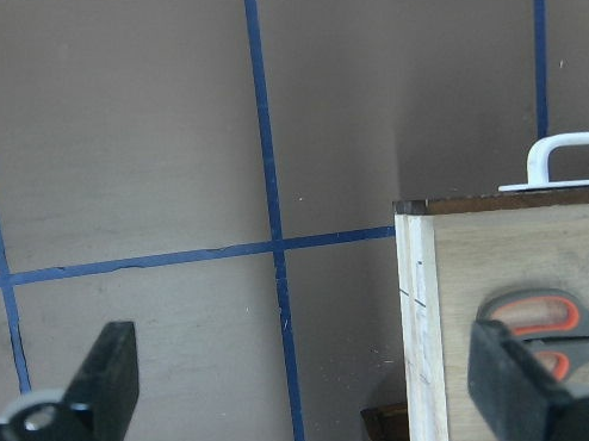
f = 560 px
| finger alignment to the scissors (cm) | right by 19.4, then down by 10.8 |
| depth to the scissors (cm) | 38.7 |
